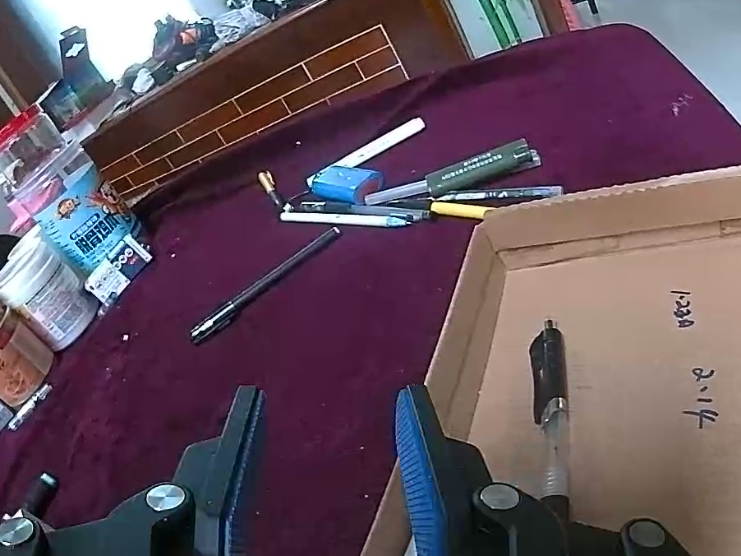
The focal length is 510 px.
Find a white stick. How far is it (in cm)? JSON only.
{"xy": [410, 128], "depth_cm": 46.3}
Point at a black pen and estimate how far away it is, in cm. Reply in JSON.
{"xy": [319, 243], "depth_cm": 39.4}
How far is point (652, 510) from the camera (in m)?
0.137
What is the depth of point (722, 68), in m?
1.433
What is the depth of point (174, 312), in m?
0.439
